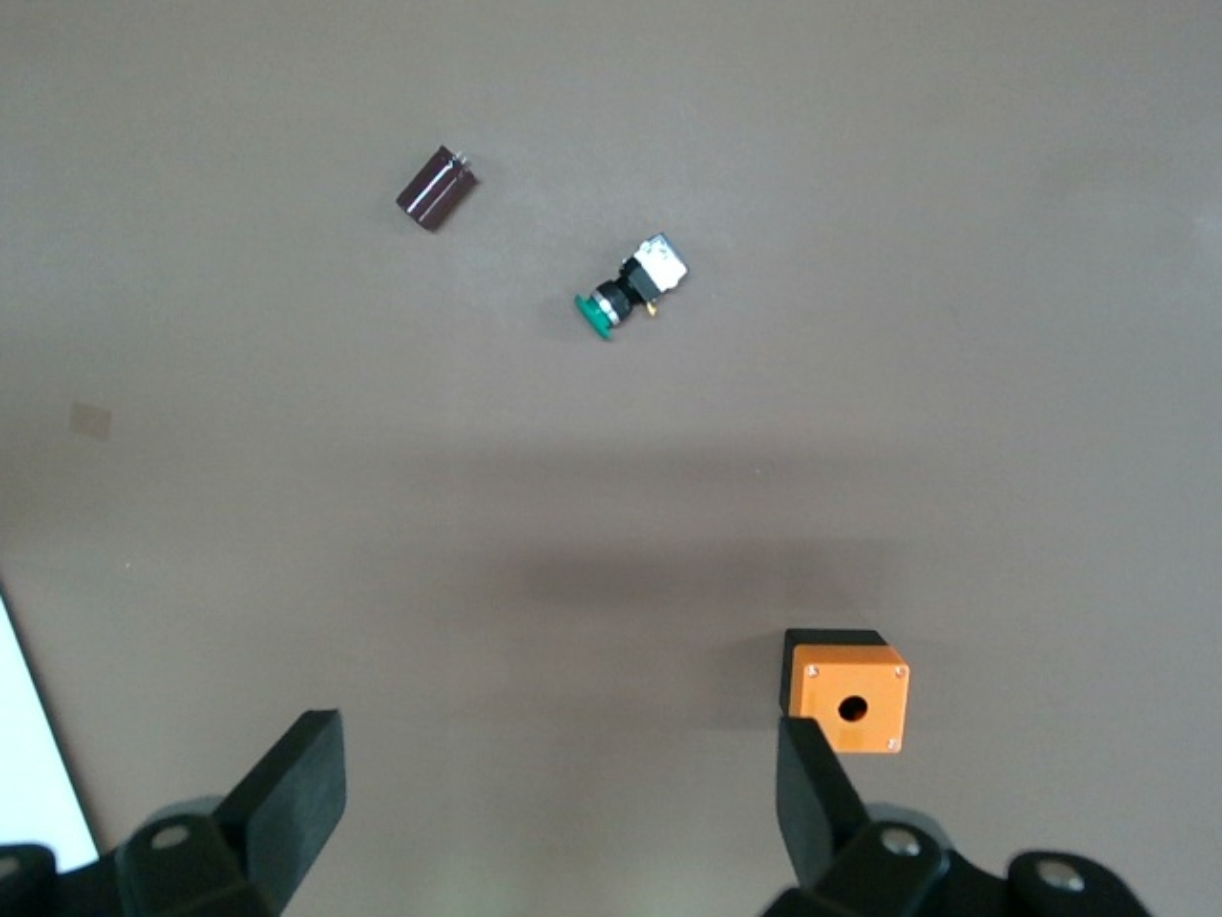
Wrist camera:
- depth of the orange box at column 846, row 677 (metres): 0.537
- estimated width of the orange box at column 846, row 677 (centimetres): 8.8
